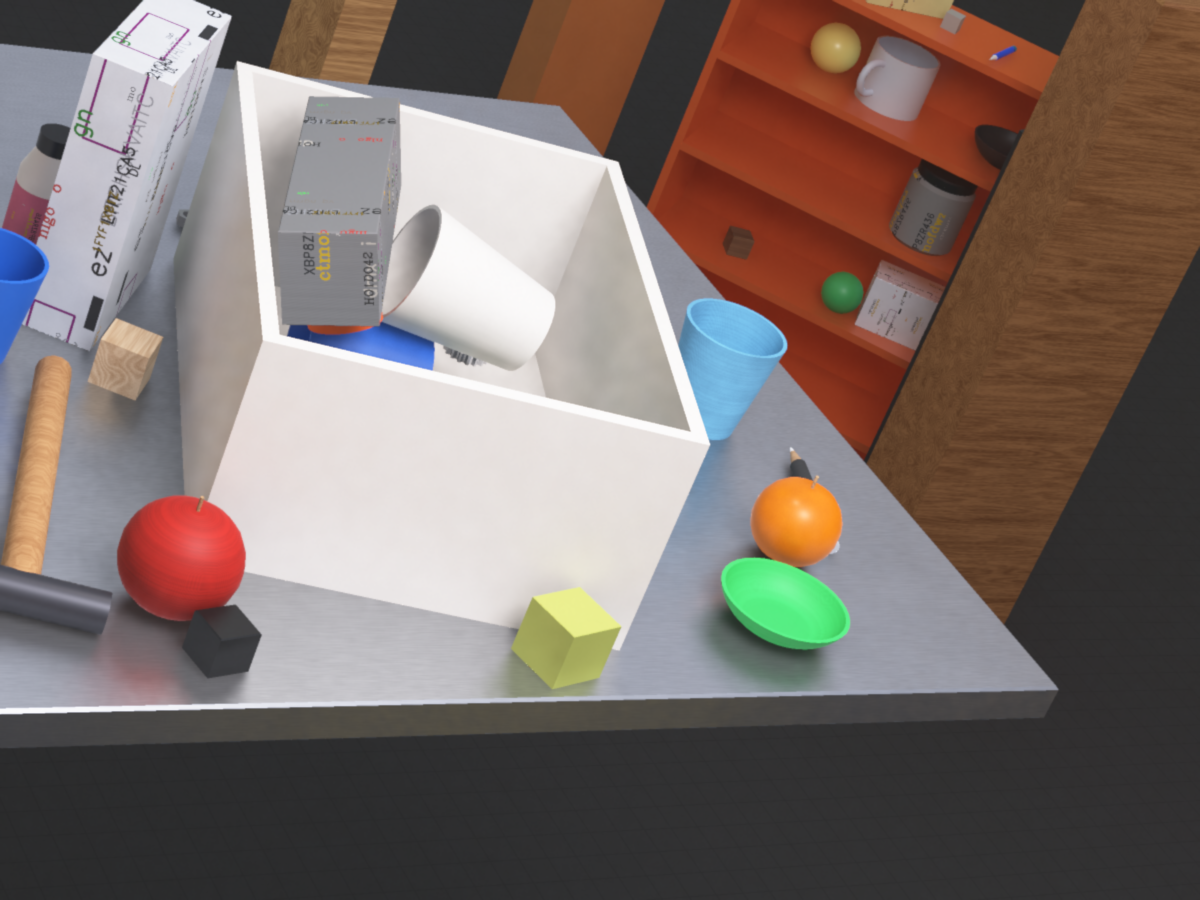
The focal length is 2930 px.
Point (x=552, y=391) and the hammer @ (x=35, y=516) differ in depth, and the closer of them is the hammer @ (x=35, y=516).
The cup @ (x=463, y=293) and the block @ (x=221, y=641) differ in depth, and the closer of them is the block.
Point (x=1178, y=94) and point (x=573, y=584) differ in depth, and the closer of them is point (x=573, y=584).
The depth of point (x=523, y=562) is 1.92 m.
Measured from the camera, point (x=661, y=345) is 2.00 m away.
